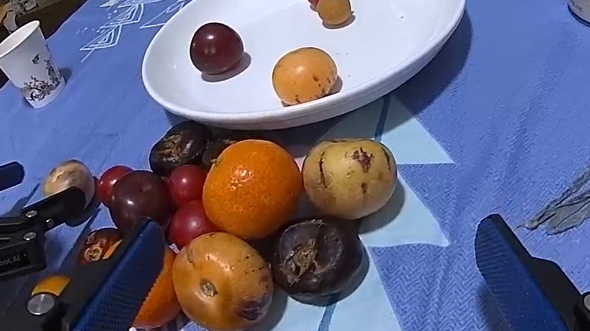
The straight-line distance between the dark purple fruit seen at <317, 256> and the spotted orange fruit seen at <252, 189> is 0.04 m.
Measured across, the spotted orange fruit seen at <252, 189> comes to 0.04 m.
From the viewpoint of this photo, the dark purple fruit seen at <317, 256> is 0.16 m away.
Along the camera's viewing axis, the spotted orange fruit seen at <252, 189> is 0.16 m out.
